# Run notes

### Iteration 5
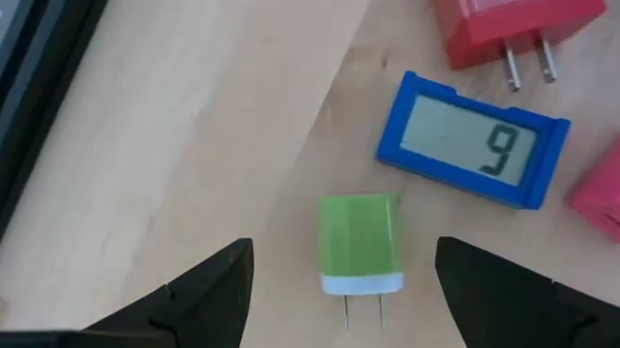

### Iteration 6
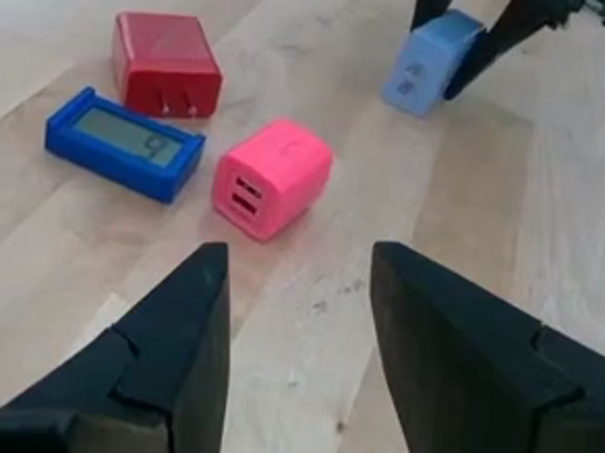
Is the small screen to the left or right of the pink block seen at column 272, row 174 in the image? left
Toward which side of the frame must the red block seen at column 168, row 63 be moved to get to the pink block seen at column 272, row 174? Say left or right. right
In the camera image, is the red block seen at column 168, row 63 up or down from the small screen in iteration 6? up
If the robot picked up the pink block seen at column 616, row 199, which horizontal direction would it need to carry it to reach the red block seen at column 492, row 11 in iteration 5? left
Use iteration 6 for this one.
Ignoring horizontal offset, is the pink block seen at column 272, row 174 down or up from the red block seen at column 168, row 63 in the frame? down
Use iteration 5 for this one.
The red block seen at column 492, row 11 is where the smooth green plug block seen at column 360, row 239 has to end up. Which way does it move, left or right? right
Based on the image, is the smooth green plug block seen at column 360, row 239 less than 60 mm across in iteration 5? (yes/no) yes
